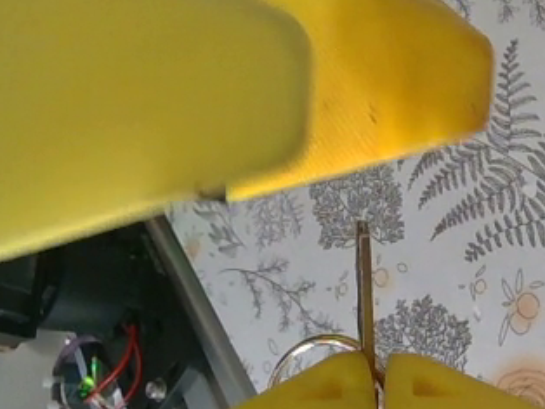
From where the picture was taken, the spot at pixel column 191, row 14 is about six centimetres away.
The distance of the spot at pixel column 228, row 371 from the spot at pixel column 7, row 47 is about thirty-seven centimetres.
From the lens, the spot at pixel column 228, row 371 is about forty-one centimetres away.
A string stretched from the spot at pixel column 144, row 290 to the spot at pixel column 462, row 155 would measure twenty-five centimetres.
